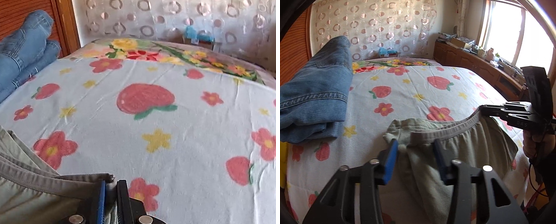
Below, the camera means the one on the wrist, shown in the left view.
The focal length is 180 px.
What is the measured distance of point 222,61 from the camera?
1.169 meters

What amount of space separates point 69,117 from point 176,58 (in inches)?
38.95

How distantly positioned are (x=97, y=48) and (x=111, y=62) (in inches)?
35.68

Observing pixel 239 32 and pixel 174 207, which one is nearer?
pixel 174 207

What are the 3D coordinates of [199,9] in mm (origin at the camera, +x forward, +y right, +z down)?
(1653, 651, -1055)

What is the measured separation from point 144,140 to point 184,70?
18.3 centimetres

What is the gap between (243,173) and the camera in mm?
164

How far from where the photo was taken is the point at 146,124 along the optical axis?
219mm

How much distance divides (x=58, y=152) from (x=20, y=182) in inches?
2.13

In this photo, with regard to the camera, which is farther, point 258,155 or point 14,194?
point 258,155

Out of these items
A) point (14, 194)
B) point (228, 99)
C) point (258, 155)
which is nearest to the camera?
point (14, 194)

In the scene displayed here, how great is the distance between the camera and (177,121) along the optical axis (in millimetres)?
223

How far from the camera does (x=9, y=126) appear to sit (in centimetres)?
23.3

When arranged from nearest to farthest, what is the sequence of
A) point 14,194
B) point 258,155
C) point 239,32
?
point 14,194 < point 258,155 < point 239,32

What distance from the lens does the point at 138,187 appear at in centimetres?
15.6

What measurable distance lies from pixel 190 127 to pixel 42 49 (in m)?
0.318

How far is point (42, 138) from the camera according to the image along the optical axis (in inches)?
8.19

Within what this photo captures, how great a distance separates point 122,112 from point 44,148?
105mm

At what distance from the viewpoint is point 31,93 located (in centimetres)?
30.0

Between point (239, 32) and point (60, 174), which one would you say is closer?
point (60, 174)

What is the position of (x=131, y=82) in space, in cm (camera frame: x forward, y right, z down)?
(29.7, -0.9, -4.7)

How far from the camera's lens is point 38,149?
19.4 centimetres

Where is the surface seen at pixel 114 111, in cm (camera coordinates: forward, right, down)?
(23.9, -2.9, 0.0)
